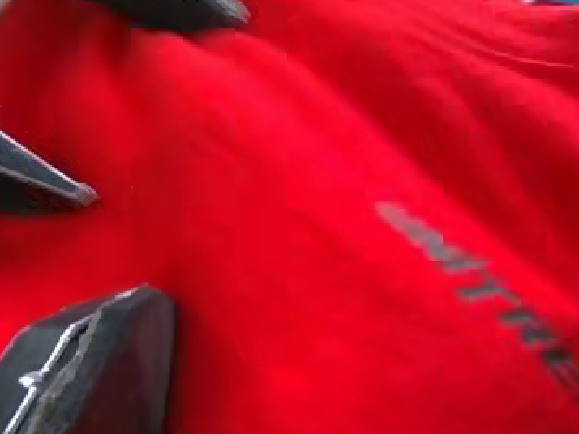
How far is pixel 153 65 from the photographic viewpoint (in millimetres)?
132

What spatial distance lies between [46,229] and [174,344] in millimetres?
39

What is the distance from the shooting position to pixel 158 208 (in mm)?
111

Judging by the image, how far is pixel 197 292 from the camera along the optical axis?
0.100 metres

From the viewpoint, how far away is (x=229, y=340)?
9.5 cm

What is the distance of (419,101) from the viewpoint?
0.118 m

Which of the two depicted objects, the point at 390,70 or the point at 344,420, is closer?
the point at 344,420

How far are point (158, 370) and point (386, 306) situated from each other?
1.34 inches

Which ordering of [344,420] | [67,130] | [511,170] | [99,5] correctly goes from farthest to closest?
[99,5], [67,130], [511,170], [344,420]

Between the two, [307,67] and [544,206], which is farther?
[307,67]

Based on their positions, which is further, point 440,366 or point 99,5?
point 99,5

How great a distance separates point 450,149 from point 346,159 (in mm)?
19

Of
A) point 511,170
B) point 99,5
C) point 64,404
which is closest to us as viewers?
point 64,404

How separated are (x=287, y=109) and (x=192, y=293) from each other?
4.0 centimetres

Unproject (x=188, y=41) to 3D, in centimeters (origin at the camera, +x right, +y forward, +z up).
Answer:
(-2.2, 14.2, 3.8)

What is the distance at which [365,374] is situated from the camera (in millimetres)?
89

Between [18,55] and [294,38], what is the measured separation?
6.4 cm

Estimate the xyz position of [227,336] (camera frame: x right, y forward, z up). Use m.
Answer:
(-0.009, 0.096, -0.018)

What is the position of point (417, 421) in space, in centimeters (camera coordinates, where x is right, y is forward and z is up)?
(1.7, 8.5, -2.8)

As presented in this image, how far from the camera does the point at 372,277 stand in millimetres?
96

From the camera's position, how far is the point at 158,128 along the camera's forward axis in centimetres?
12.0

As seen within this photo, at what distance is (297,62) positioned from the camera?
13.1 centimetres
